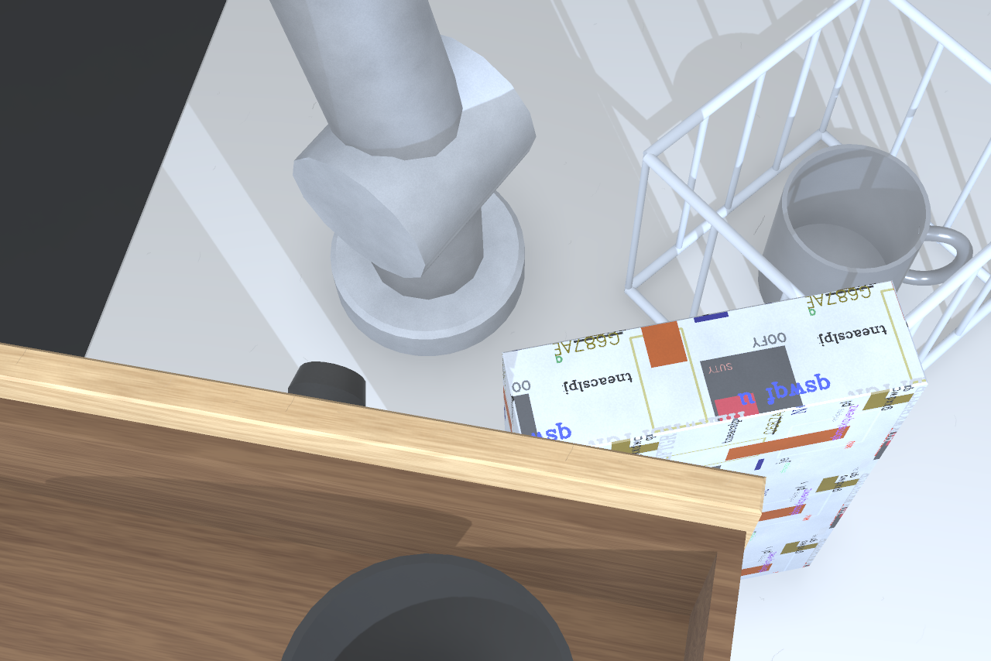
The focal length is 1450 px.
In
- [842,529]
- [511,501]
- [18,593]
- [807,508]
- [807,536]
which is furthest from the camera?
[842,529]

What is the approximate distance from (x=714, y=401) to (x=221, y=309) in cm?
45.5

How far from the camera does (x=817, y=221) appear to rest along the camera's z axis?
3.292ft

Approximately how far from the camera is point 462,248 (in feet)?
2.990

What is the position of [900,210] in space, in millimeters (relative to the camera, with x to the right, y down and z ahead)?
(262, -77, 941)

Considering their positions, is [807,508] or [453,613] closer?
[453,613]

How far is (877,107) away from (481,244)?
32.1 cm

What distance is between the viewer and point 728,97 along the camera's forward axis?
0.846 m

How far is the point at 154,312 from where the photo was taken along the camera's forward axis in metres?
0.992

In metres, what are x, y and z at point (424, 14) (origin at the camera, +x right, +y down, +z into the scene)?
(-0.037, -0.165, 0.759)

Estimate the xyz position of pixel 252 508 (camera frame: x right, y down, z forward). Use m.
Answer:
(-0.085, 0.062, 0.507)

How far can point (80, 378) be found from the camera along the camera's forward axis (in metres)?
0.456

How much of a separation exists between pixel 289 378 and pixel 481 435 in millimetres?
540

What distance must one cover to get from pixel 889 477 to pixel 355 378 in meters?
0.531

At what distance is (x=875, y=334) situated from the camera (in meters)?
0.649

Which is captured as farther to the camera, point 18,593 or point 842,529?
point 842,529

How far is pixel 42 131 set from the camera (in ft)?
6.994

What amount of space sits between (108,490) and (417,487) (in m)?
0.131

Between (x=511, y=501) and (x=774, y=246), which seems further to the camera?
(x=774, y=246)

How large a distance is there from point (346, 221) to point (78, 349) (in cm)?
122.4

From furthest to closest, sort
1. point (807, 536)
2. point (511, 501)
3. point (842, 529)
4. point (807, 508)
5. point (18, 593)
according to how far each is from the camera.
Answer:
point (842, 529), point (807, 536), point (807, 508), point (18, 593), point (511, 501)

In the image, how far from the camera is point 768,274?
79.8 cm

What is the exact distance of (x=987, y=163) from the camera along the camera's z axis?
1.028m
